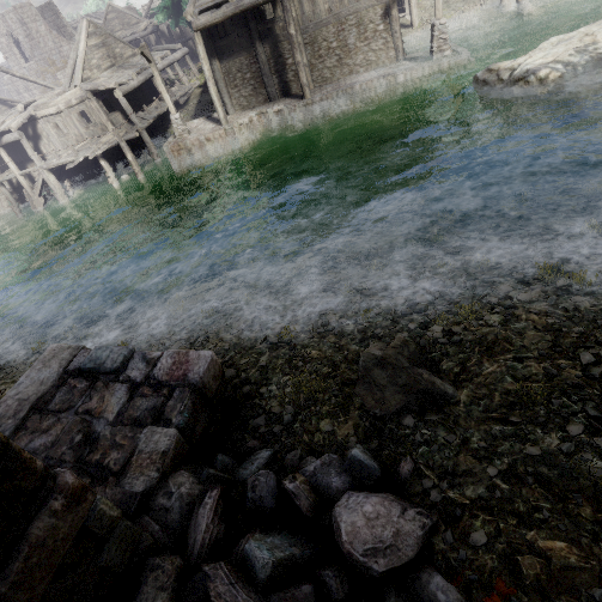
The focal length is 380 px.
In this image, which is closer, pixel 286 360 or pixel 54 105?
pixel 286 360

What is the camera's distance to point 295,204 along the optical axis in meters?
13.6

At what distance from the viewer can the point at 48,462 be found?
475 centimetres

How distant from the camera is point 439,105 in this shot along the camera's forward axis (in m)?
16.2

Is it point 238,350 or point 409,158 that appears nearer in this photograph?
point 238,350

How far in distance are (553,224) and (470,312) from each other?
11.2ft

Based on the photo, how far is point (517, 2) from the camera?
2015 cm

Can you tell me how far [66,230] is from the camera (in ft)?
66.6

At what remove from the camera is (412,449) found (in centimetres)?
446

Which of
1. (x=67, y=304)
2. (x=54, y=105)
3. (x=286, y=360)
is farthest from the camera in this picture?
(x=54, y=105)

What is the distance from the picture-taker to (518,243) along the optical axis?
793cm

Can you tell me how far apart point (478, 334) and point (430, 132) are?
1133 cm

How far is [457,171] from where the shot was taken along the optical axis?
11716 mm

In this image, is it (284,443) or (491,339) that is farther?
(491,339)

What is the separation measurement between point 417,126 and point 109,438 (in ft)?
51.1

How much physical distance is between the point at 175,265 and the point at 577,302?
35.6 ft

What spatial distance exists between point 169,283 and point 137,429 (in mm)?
7427

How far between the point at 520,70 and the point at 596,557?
13955 millimetres

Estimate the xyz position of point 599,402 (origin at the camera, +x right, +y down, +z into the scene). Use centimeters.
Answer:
(326, 110, 454)

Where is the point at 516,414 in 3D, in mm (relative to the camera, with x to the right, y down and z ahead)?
(2455, 1285, 4685)

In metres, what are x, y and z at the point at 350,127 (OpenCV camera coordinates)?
(2.26, -8.17, 17.66)

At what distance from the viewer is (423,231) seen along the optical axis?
9.60 metres

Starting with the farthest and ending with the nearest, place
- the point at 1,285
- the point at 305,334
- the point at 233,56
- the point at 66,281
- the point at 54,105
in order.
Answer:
the point at 54,105 > the point at 233,56 > the point at 1,285 > the point at 66,281 > the point at 305,334
